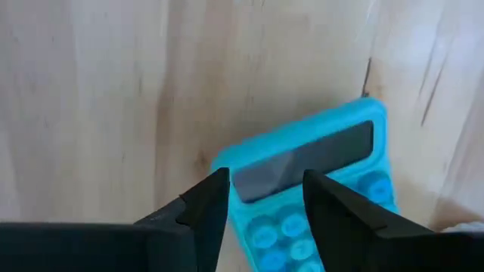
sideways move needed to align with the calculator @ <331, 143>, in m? 0.040 to the right
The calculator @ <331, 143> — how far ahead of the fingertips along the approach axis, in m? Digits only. 0.034
